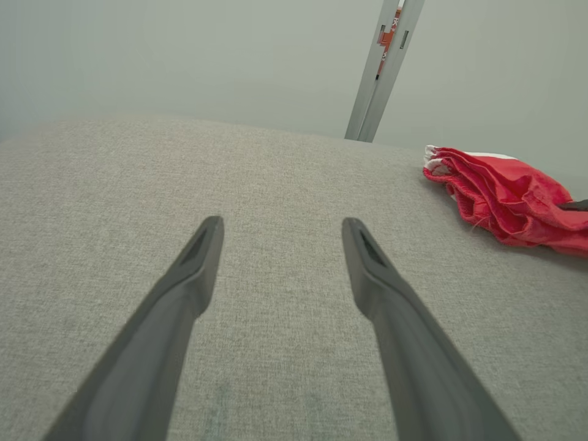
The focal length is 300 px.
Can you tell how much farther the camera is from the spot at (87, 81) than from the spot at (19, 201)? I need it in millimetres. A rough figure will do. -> 416 mm
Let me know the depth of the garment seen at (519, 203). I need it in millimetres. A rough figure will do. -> 254 mm
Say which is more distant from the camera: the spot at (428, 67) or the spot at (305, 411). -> the spot at (428, 67)
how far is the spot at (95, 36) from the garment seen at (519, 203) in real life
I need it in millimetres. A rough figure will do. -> 799 mm
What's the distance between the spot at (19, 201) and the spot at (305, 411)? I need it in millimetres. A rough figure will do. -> 276 mm
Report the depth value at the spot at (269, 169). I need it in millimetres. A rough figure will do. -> 322 mm
